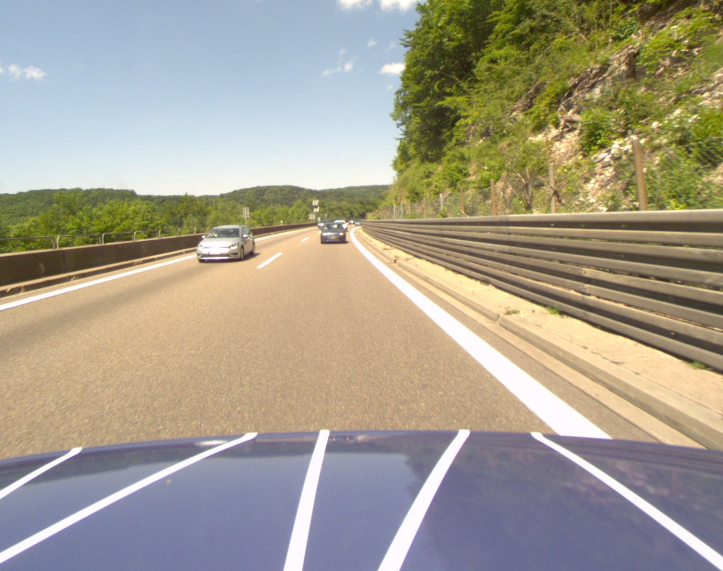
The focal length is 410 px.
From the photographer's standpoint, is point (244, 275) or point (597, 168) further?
point (244, 275)

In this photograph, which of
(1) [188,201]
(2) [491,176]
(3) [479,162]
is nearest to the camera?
(2) [491,176]

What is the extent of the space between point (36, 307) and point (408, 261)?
10857 mm

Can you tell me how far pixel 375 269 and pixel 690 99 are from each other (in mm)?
8737

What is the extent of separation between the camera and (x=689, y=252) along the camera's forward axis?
3.78m

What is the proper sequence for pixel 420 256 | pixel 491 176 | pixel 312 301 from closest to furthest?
pixel 312 301 → pixel 420 256 → pixel 491 176

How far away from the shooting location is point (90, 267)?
42.4 ft

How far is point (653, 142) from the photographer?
8534mm

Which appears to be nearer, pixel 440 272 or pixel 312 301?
pixel 312 301

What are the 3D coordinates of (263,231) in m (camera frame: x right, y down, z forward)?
(-10.64, -5.75, 42.99)

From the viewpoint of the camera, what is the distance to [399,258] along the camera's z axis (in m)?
15.6

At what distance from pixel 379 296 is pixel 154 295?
210 inches

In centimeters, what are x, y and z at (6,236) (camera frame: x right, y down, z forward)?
(-1438, -192, 1533)

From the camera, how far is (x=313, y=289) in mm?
10041

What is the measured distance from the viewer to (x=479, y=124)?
76.1ft

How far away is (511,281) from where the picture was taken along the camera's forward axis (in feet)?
24.0

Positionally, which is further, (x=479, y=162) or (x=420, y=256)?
(x=479, y=162)

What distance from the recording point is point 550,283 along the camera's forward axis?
20.1 ft

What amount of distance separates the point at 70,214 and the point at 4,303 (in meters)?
20.2

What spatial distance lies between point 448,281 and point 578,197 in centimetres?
317

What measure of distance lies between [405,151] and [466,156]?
135 ft

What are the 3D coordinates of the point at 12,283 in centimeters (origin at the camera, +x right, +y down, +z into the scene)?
(-871, -3, 962)

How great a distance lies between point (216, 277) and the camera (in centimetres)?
1247
